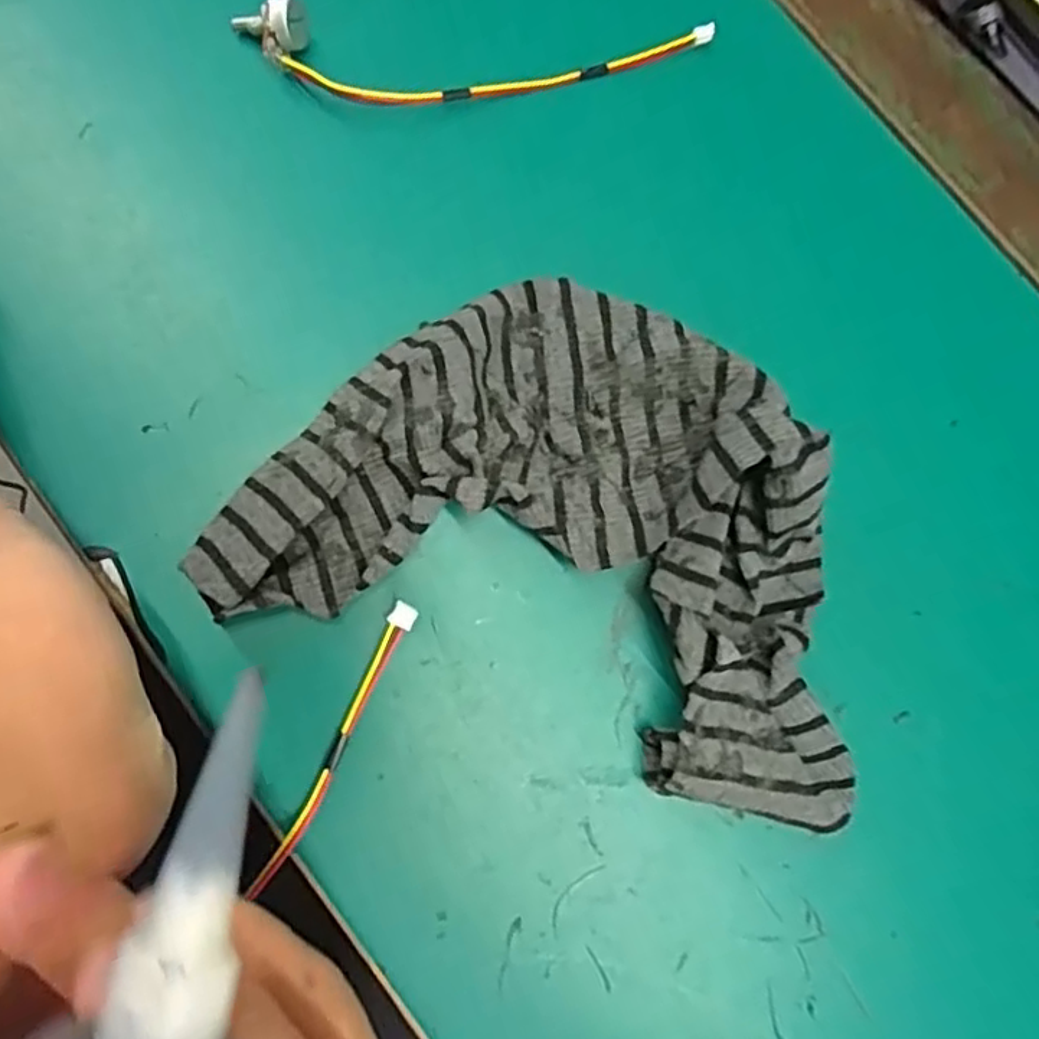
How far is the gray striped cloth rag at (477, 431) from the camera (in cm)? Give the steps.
Edge pixels: (193, 544), (853, 807)
Actual size ≈ 20.8 cm
Size in the image = √((853 - 193)² + (807 - 544)²) = 710 px
Focal length ≈ 800 px
Distance = focal length · actual size / size in the image = 800 · 20.8 / 710 = 23.4 cm
